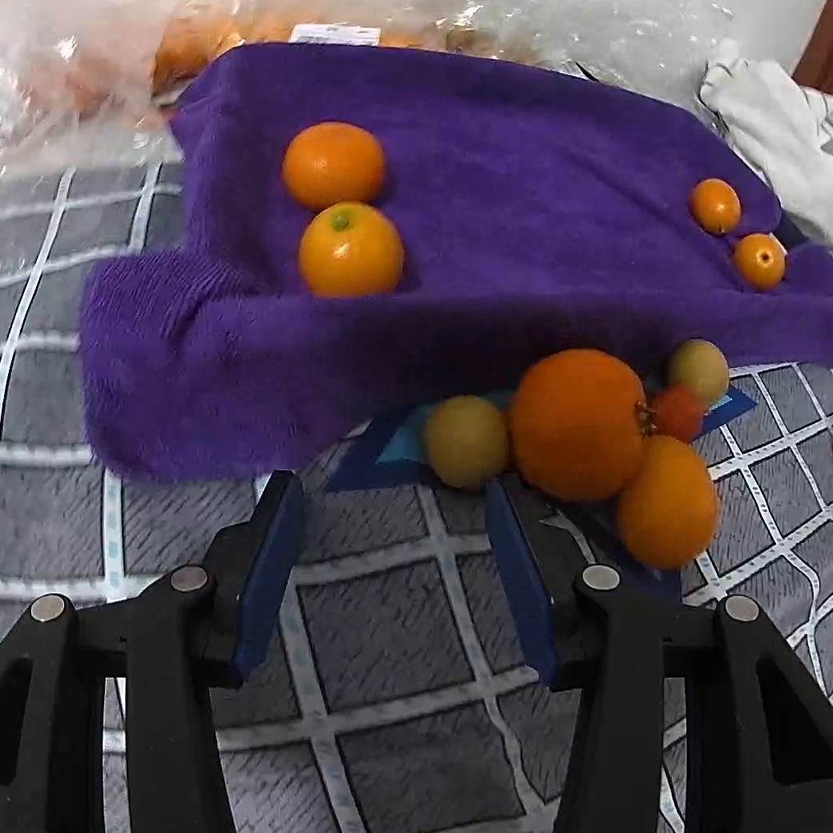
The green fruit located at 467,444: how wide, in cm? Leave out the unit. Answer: 2.2
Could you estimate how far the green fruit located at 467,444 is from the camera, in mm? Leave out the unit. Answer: 125
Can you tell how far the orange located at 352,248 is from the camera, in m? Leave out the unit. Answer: 0.140
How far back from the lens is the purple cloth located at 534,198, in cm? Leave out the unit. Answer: 22.6
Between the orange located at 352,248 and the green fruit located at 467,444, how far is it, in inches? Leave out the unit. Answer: 2.5
